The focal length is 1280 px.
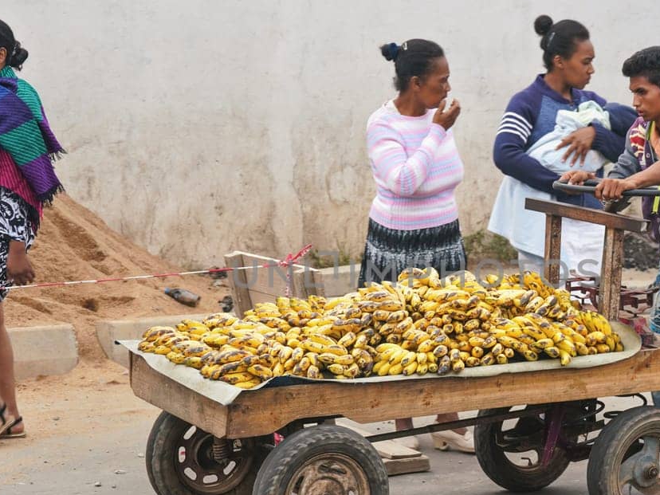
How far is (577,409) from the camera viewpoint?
517cm

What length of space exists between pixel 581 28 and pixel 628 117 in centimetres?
50

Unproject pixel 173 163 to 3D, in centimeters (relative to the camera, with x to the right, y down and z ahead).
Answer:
(-123, -66, 1018)

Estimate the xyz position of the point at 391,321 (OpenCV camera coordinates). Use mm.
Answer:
(231, 277, 4792)

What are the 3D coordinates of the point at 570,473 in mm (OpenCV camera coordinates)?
(1128, 1060, 5953)

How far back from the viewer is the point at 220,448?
4.87 m

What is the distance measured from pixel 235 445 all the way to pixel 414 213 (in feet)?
5.19

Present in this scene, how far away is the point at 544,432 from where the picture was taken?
17.3ft

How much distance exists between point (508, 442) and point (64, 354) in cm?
364

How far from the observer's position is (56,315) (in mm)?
8352

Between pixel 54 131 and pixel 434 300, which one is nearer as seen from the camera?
pixel 434 300

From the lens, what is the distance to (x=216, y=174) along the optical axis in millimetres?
10319

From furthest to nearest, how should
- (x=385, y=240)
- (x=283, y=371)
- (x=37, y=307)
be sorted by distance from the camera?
(x=37, y=307) > (x=385, y=240) > (x=283, y=371)

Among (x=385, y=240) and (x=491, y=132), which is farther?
(x=491, y=132)

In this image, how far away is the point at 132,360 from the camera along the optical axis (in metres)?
5.02

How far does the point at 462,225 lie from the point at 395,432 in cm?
642

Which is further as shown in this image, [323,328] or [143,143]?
[143,143]

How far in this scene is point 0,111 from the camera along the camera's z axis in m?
6.20

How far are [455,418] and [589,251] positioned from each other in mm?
1036

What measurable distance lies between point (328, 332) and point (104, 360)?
379 centimetres

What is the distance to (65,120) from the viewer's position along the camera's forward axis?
9.83 meters

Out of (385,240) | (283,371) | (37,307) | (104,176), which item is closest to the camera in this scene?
(283,371)

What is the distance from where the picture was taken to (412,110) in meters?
6.14
